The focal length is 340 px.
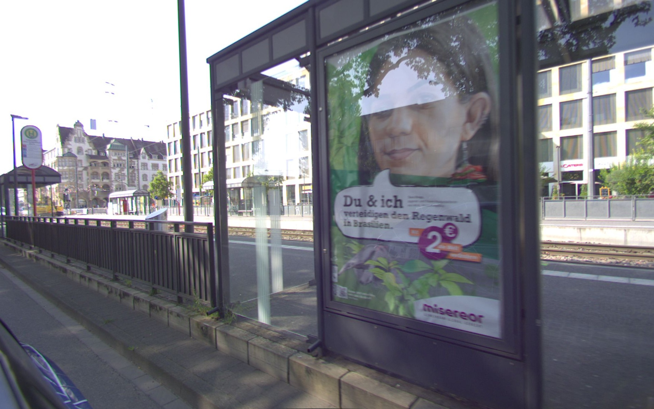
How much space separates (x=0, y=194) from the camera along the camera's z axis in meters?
14.3

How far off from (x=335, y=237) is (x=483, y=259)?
239 inches

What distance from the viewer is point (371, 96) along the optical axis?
7.08 ft

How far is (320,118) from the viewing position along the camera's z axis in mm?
2411

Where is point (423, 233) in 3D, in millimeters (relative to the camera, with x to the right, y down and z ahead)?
(3956, 1150, 13271)

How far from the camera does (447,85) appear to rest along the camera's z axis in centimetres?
187

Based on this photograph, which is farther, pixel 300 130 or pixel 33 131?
pixel 33 131

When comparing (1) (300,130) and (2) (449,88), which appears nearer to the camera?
(2) (449,88)

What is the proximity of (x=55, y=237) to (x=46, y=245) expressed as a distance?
1.20 meters

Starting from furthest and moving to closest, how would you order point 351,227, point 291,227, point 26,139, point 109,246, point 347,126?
point 291,227 → point 351,227 → point 26,139 → point 109,246 → point 347,126

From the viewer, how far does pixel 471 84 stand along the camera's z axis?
179 centimetres

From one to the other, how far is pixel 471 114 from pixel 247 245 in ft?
23.5

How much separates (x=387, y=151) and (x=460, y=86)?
0.55 metres

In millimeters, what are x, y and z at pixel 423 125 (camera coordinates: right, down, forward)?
(598, -447, 2001)

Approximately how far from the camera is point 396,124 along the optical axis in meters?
2.12

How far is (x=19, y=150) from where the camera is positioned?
10721 mm

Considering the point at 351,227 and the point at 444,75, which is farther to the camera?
the point at 351,227

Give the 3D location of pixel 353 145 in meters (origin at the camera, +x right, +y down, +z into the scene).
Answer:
(0.21, -0.38, 2.28)

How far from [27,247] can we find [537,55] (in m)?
14.1

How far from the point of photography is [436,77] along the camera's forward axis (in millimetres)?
1921

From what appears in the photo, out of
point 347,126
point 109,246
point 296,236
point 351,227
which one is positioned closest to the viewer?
point 347,126

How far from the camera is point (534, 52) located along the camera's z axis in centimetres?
157

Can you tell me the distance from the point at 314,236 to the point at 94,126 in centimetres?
1162
